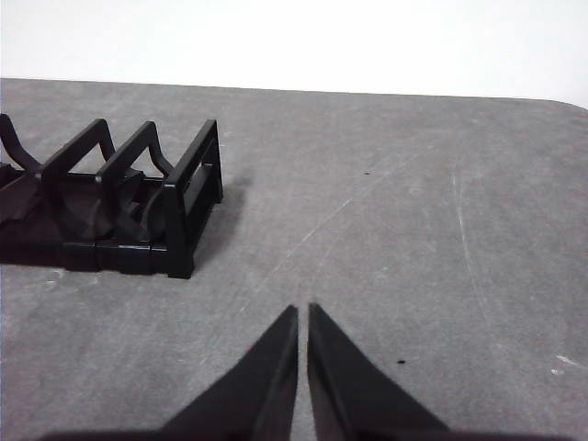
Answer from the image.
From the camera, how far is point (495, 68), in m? 0.672 m, roughly.
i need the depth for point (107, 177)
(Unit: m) 0.280 m.
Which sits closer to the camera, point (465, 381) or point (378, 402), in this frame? Point (378, 402) is the nearer one.
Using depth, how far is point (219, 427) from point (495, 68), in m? Around 0.741 m.
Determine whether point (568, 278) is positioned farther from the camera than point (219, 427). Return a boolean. true
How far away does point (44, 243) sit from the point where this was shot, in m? Estimated at 0.301 m.
